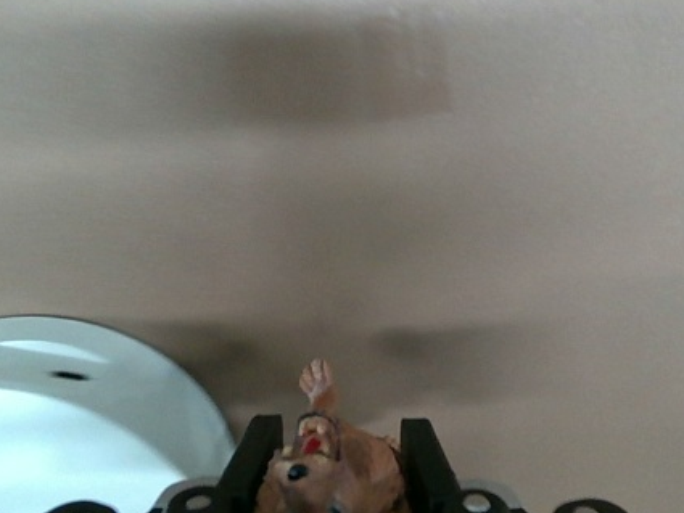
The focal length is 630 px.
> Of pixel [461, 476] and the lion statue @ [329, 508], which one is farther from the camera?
Pixel [461, 476].
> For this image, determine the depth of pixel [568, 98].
17.2 cm.
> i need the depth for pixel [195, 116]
17.2 cm.
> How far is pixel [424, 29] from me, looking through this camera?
16.4 cm.
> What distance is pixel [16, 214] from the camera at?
18.2 cm.
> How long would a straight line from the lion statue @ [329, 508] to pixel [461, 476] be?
12.0 cm.
